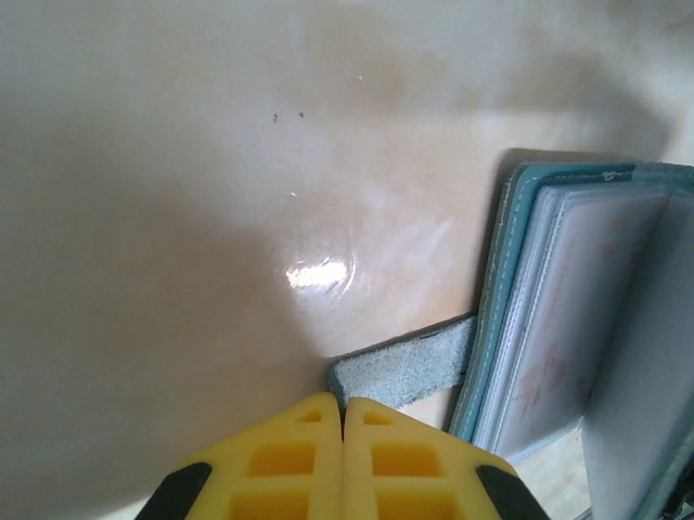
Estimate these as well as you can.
What's the 3D distance the spot at pixel (343,226) to the spot at pixel (151,178) (m)? Round it.

0.04 meters

How much further from the lens than the spot at pixel (344,125) is the spot at pixel (622,65) (m)? Round it.

0.04 meters

What's the depth of the spot at pixel (168,296) in this frame (m)? Round it.

0.07 meters

need distance the spot at pixel (298,199) to the spot at pixel (622,65)
[m] Round it.

0.10 meters

If I'm looking through this camera, how far away is the spot at pixel (640,96) (m)? Round it.

0.12 meters

Taking the spot at pixel (151,178) as the closer one, how much farther is the spot at pixel (343,226) (m)? Round it.

0.02 meters

How far does the camera sit from the spot at pixel (298,199) (m)? Round it.

0.08 meters

